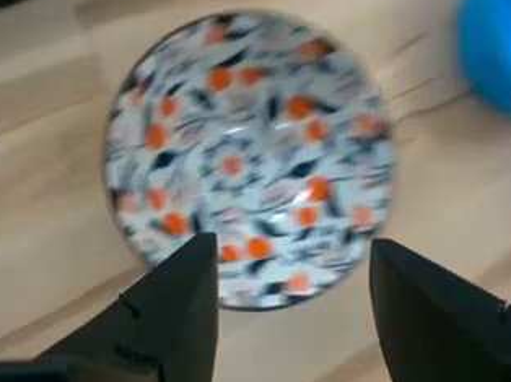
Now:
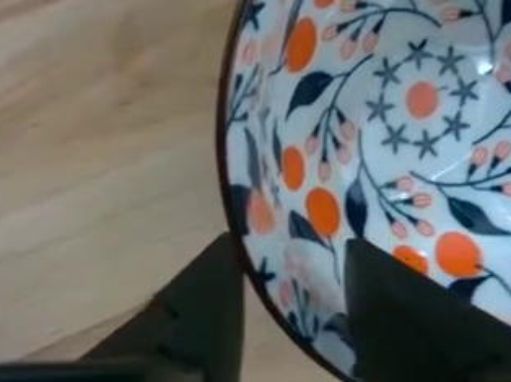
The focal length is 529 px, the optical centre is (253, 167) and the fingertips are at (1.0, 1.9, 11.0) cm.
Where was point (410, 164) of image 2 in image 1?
[230, 201]
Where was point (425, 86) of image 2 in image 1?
[233, 158]
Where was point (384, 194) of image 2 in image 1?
[216, 218]
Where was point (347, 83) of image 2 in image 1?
[186, 158]
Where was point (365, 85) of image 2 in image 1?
[197, 158]
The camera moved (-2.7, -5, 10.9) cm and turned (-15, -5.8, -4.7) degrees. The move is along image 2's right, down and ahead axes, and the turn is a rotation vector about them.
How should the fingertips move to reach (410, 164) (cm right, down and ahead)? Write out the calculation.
Same point in image 1: (230, 201)
Lens distortion: small
Corrected for the turn = (230, 201) rotated by (15, 5.8, 4.7) degrees = (287, 61)
Disparity in x = 287 − 410 = -123 px
Pixels from centre = 287 − 253 = 34 px
Depth = (focal length × move right − pixels from centre × move ahead) ÷ disparity = (529 × (-2.7) − 34 × 10.9) ÷ (-123) = (-1428.3 − 370.6) ÷ (-123) = -1798.9 ÷ (-123) = 14.6 cm
Right of the camera = (x − centre x) × depth ÷ focal length = (410 − 253) × 14.6 ÷ 529 = 4.3 cm
Down from the camera = (y − centre y) × depth ÷ focal length = (164 − 167) × 14.6 ÷ 529 = -0.1 cm
Offset = (right, down, depth) − fingertips = (4.3, -0.1, 14.6) − (1.0, 1.9, 11.0) = (3.3, -2.0, 3.6) cm
Would closing now pinch that exact spot? no
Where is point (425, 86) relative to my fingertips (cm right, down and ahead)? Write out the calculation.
Same point in image 1: (233, 158)
Lens distortion: small
Corrected for the turn = (233, 158) rotated by (15, 5.8, 4.7) degrees = (294, 16)
Disparity in x = 294 − 425 = -131 px
Pixels from centre = 294 − 253 = 41 px
Depth = (focal length × move right − pixels from centre × move ahead) ÷ disparity = (529 × (-2.7) − 41 × 10.9) ÷ (-131) = (-1428.3 − 446.9) ÷ (-131) = -1875.2 ÷ (-131) = 14.3 cm
Right of the camera = (x − centre x) × depth ÷ focal length = (425 − 253) × 14.3 ÷ 529 = 4.6 cm
Down from the camera = (y − centre y) × depth ÷ focal length = (86 − 167) × 14.3 ÷ 529 = -2.2 cm
Offset = (right, down, depth) − fingertips = (4.6, -2.2, 14.3) − (1.0, 1.9, 11.0) = (3.6, -4.1, 3.3) cm
Would closing now pinch that exact spot? no
